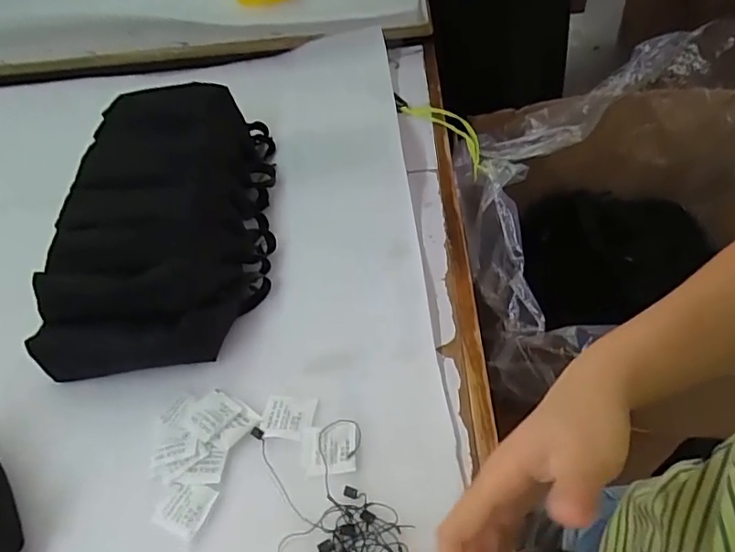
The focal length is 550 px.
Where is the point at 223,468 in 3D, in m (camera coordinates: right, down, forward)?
(-0.112, 0.150, 0.427)

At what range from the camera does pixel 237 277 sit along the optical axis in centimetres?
54.7

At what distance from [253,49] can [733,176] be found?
0.992 m

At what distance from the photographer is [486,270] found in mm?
748

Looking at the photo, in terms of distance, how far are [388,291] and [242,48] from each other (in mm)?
552

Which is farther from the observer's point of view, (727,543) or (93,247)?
(93,247)

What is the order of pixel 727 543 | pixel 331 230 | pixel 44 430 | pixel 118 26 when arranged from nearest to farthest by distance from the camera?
pixel 727 543, pixel 44 430, pixel 331 230, pixel 118 26

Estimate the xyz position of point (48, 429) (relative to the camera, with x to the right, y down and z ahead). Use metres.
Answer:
(-0.277, 0.133, 0.476)

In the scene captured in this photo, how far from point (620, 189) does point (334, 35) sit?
0.709m

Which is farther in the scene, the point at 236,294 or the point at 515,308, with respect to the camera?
the point at 515,308

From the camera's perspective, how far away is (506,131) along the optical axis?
3.280 feet

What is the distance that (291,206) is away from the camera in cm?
63.7

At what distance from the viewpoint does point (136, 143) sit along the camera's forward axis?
1.987 feet

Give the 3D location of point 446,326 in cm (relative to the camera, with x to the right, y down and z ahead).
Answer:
(7.3, 4.7, 50.7)

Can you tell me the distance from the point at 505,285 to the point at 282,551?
0.462 meters

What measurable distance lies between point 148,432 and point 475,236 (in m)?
0.456

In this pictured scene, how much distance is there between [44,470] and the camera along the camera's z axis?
449mm

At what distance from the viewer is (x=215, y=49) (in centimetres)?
87.9

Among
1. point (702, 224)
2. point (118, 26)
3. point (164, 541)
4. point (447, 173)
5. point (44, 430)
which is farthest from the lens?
point (702, 224)

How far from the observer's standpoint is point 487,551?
27.5 cm

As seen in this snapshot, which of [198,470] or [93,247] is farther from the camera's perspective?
[93,247]

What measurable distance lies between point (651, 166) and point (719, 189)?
0.555ft

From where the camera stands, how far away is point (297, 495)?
1.341 ft
